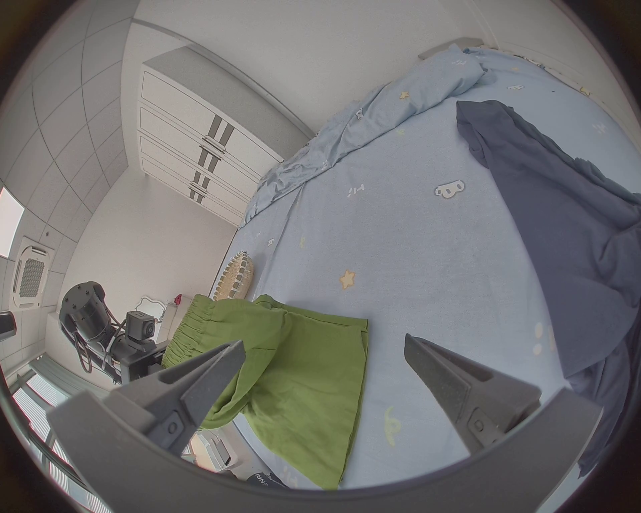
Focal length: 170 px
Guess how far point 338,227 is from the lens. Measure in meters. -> 0.403 meters
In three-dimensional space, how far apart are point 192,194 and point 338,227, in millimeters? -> 2444 millimeters
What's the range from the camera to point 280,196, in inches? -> 33.9 inches
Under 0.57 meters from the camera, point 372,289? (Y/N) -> Y
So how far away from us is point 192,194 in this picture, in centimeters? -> 192.7 centimeters
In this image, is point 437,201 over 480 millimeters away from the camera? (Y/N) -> N
